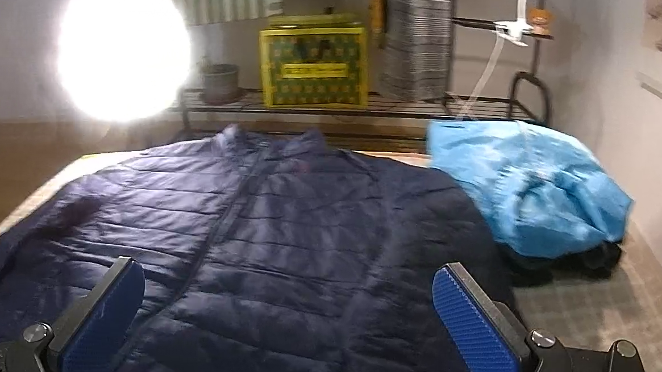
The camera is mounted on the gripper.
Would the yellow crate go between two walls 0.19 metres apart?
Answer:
No.
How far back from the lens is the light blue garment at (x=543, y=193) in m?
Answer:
0.379 metres.
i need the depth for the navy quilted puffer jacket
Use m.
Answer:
0.287 metres.
